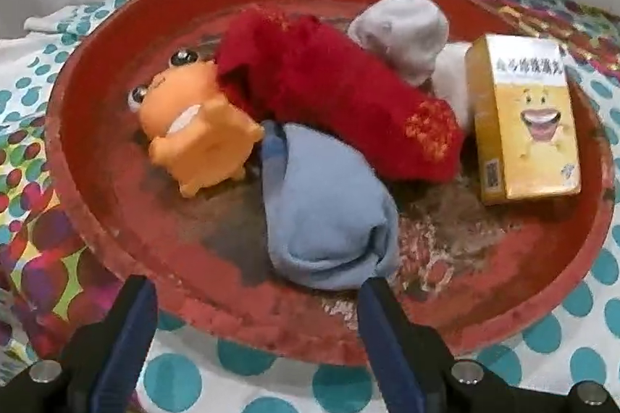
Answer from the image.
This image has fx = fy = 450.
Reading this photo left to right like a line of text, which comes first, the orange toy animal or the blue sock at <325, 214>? the orange toy animal
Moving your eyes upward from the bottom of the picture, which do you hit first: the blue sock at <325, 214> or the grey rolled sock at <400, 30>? the blue sock
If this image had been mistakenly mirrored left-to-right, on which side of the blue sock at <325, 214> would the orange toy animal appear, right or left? right
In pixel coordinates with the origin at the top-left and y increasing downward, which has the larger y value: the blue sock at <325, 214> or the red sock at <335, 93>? the blue sock
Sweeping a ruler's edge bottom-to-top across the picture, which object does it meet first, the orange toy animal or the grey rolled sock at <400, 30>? the orange toy animal
